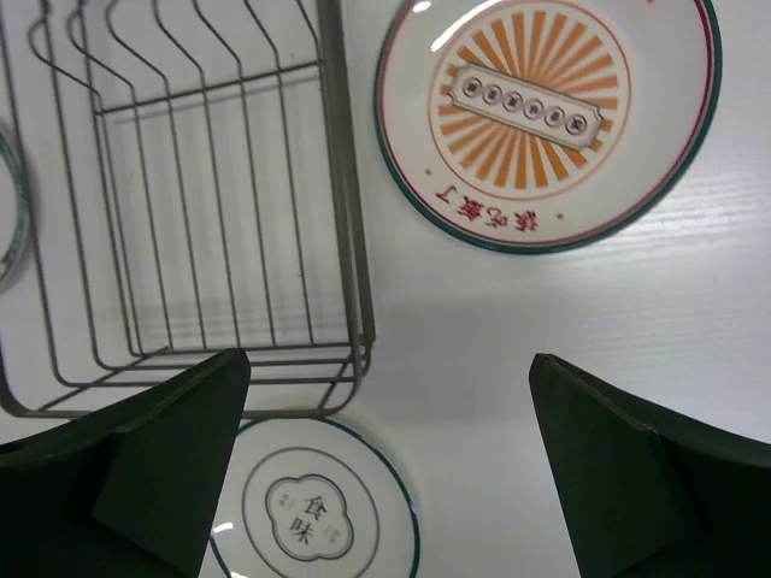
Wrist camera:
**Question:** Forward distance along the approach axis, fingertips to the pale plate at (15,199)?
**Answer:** 26.2cm.

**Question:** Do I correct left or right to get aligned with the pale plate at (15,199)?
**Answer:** Left.

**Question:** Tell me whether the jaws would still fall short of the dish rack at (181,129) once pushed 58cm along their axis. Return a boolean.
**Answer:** False

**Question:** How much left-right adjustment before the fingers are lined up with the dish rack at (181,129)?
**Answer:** 16.1cm left.

